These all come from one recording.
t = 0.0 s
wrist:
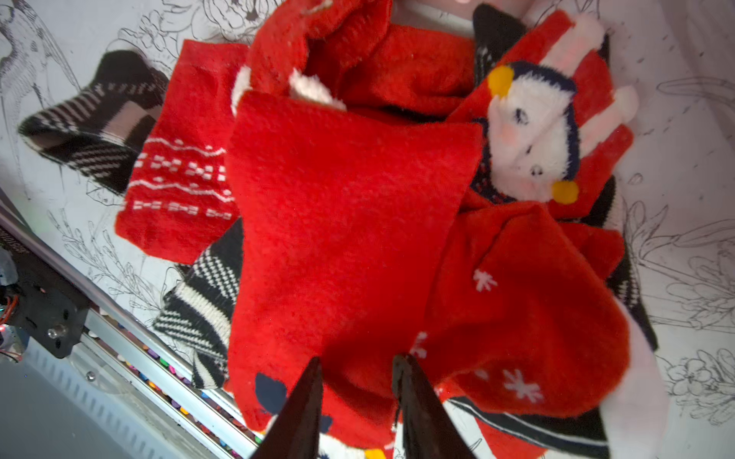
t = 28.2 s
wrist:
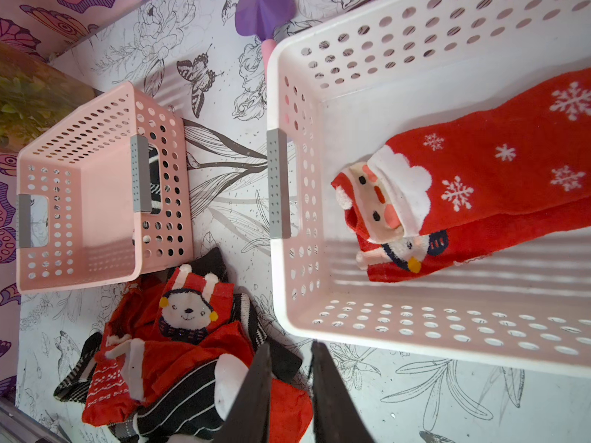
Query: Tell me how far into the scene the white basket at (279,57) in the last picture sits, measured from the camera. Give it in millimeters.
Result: 194 millimeters
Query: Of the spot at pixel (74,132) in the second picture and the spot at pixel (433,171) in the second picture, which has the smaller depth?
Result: The spot at pixel (433,171) in the second picture
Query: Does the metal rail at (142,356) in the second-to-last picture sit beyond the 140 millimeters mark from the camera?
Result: Yes
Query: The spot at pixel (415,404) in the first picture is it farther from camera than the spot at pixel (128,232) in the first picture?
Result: No
